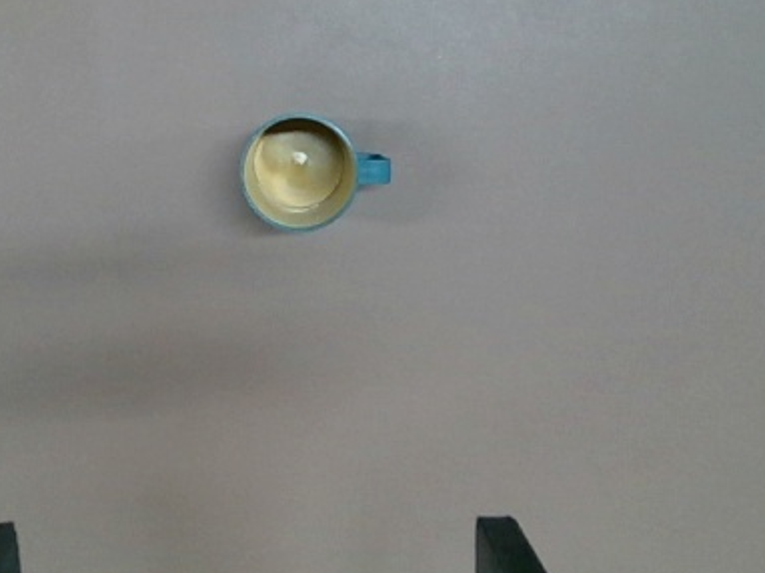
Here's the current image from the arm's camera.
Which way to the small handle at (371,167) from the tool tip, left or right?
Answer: Hmm, right.
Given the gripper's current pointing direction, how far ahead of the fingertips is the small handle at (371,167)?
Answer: Around 43.8 centimeters forward.
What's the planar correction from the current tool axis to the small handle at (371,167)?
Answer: The gripper should go 7.0 centimeters right and 7.4 centimeters up.
